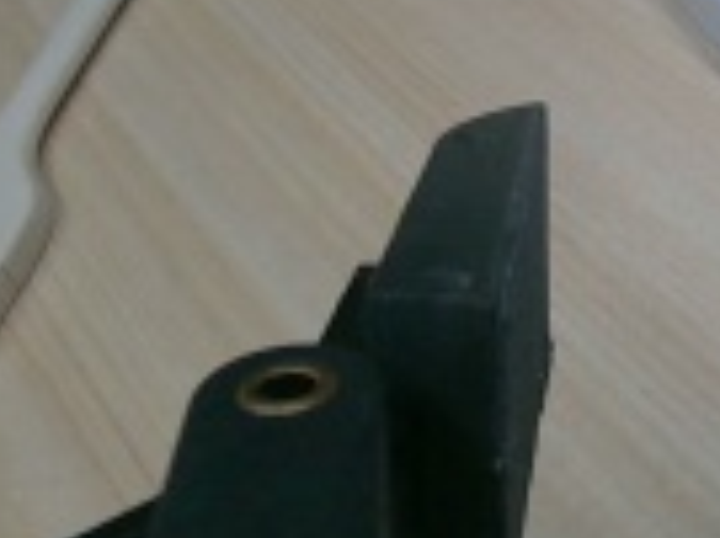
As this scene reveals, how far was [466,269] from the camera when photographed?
0.249 ft

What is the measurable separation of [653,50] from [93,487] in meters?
0.115

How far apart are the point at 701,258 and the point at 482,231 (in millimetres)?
105

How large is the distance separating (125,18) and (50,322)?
0.073 m

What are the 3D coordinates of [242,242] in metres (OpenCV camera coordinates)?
(-0.018, -0.005, 0.203)

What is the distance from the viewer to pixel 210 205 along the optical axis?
0.210m

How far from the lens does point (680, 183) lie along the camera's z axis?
0.185 metres

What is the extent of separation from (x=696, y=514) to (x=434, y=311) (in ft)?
0.308

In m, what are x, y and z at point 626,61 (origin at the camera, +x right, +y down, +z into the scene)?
(0.048, -0.037, 0.204)

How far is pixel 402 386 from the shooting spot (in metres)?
0.076

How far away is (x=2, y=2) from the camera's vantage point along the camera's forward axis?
0.854ft

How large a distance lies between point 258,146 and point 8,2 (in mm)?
78

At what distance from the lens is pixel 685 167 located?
0.612ft

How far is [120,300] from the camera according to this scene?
203 mm

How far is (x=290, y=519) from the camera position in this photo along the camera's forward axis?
0.208 feet

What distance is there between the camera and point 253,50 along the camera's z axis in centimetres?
23.1

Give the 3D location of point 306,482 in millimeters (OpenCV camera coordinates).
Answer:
(-2, 11, 66)
